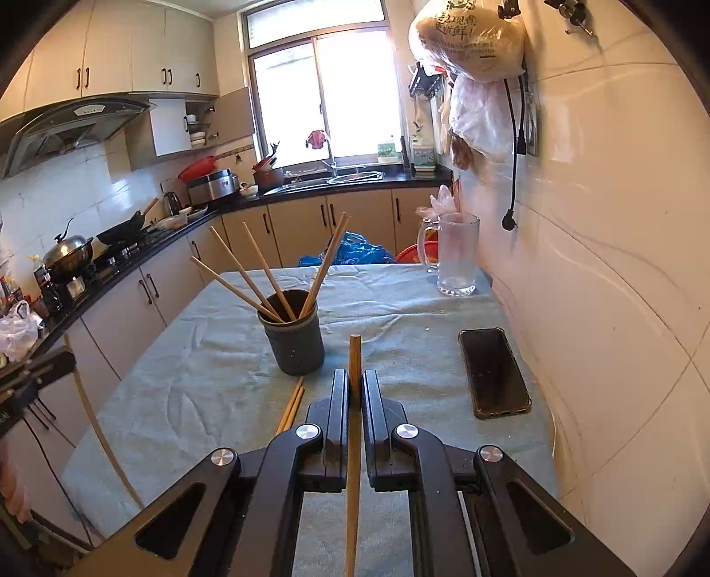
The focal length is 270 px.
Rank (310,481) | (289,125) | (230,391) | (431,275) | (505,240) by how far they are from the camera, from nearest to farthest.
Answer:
(310,481) < (230,391) < (431,275) < (505,240) < (289,125)

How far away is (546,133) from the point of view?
353 millimetres

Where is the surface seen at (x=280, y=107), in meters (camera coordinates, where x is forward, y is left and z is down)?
(1.703, 0.557, -1.598)

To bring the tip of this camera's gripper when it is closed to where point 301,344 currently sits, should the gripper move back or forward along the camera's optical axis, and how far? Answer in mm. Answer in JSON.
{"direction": "forward", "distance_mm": 233}

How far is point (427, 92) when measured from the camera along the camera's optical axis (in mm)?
1270

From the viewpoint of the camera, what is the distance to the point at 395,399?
0.34 metres

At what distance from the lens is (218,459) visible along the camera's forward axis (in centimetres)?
6.1

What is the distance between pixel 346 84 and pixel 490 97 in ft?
5.34

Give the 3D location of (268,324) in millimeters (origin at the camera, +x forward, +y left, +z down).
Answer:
(342, 106, 23)

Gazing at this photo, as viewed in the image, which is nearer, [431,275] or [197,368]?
[197,368]

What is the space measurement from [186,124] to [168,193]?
20.97 inches

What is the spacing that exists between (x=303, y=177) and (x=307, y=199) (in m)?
0.57

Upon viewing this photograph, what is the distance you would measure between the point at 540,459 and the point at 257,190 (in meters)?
1.97

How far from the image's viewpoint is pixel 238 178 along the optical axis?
187.8cm

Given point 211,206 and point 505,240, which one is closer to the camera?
point 505,240

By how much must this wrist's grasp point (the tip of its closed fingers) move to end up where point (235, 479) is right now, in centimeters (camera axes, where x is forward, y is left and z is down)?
(-7.1, 3.2, 1.0)

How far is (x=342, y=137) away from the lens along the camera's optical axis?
179.2 centimetres

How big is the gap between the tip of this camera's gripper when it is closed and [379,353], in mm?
292

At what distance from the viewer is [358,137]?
178.0 centimetres

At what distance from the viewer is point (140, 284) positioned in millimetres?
987

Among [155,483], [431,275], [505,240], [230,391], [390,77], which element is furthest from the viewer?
[390,77]

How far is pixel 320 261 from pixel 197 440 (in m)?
0.80

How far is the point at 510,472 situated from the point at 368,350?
1.221ft

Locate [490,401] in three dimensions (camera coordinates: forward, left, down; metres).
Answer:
(0.300, -0.179, 0.120)

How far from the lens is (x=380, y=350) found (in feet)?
1.38

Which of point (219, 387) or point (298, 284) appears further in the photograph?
point (298, 284)

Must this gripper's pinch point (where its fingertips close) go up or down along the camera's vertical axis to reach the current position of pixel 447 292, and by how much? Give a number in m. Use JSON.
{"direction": "up", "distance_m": 0.065}
